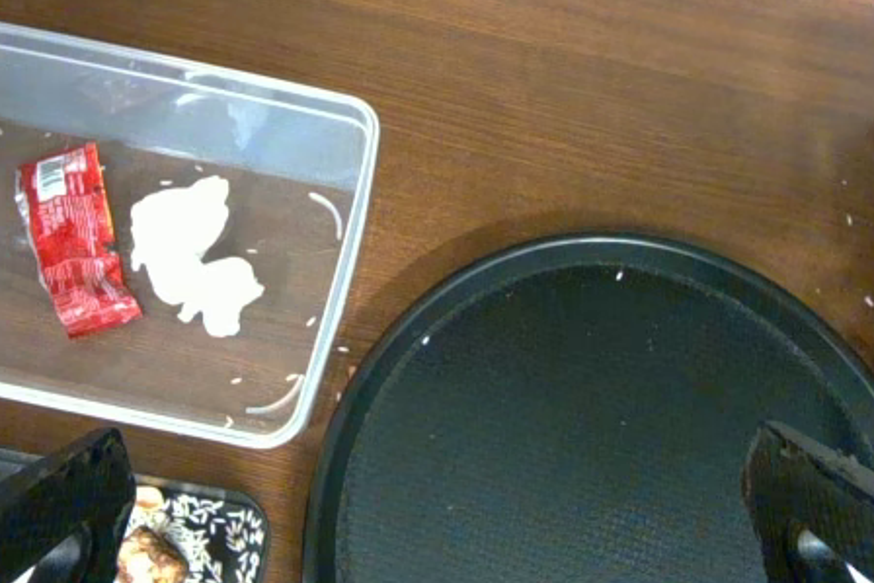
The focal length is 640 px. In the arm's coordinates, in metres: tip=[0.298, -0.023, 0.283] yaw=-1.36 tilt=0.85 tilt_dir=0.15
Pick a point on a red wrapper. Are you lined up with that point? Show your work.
Red wrapper: pixel (63, 205)
Spot straight below the gripper: (403, 488)
Offset right in the image ≈ -0.217 m
Offset up in the image ≈ 0.160 m
Image right, in the arm's axes = (cos(yaw), sin(yaw)) = (cos(-1.36), sin(-1.36)) = (0.209, -0.978)
Image up, in the arm's axes = (-sin(yaw), cos(yaw)) = (0.978, 0.209)
Move = offset right * image right + offset up * image up = -0.217 * (0.209, -0.978) + 0.160 * (0.978, 0.209) = (0.111, 0.246) m
Goal = tip + move = (0.298, -0.023) + (0.111, 0.246) = (0.409, 0.223) m
Length of the move = sqrt(0.111^2 + 0.246^2) = 0.270 m
Lined up (within 0.02 m)? 0.270 >= 0.02, so no
